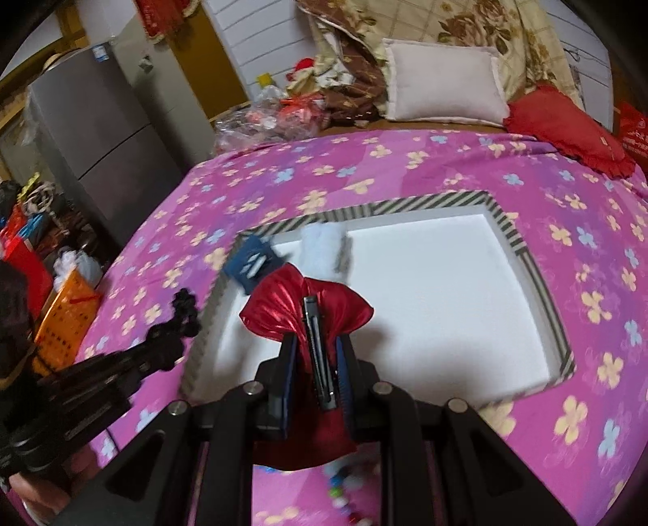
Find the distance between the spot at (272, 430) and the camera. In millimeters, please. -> 66 millimeters
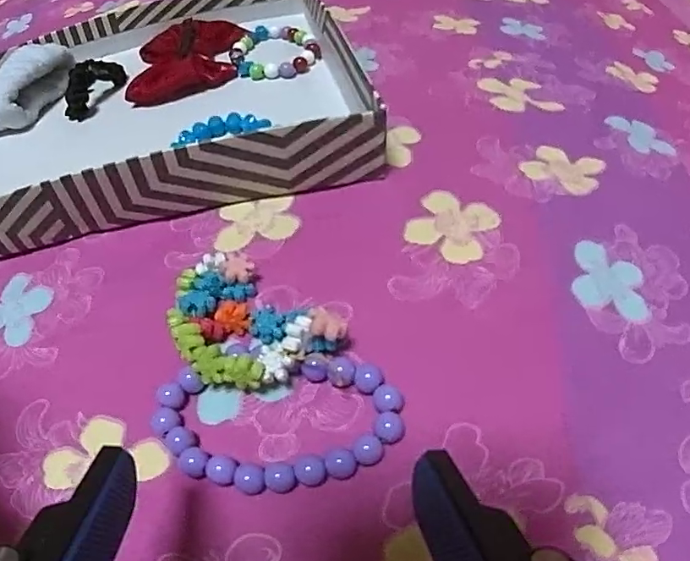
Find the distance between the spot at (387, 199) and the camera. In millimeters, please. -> 224 millimeters
